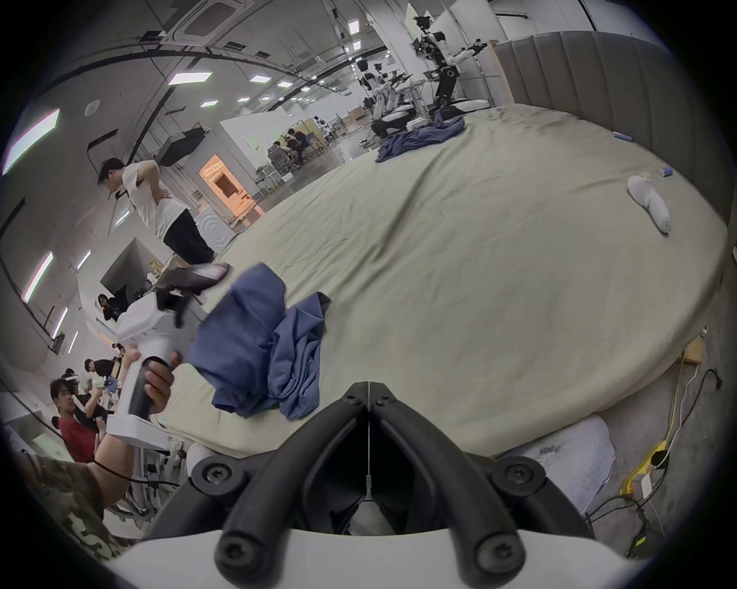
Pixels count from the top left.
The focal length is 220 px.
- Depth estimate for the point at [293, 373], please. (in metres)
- 0.245 m, roughly.
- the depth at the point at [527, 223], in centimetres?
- 23.1 cm or so.
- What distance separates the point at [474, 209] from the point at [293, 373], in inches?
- About 13.6 in apart.
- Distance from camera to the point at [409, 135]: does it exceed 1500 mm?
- Nope.
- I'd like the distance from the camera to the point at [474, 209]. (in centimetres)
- I'd estimate 29.7 cm.
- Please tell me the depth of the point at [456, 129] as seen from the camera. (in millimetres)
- 566 mm, roughly.
